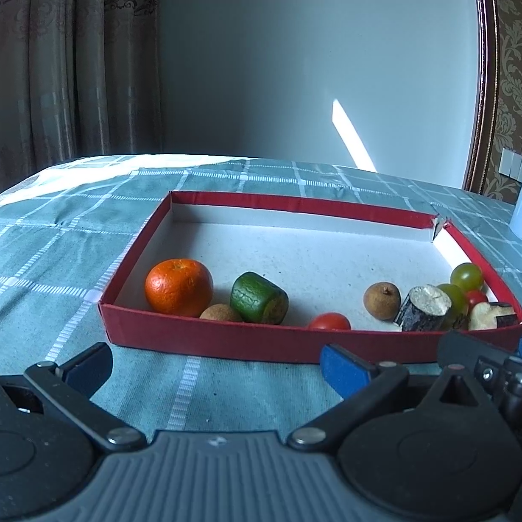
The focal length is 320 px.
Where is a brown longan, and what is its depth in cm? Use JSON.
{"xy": [220, 314], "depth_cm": 17.9}
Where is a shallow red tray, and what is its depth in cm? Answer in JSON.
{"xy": [208, 336], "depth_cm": 16.8}
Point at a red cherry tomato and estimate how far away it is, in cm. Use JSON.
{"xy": [329, 320], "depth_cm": 17.5}
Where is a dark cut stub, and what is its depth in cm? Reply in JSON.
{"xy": [422, 307], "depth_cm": 17.6}
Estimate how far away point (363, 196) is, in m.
0.440
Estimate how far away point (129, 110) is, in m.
1.069
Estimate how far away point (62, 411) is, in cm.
6.6
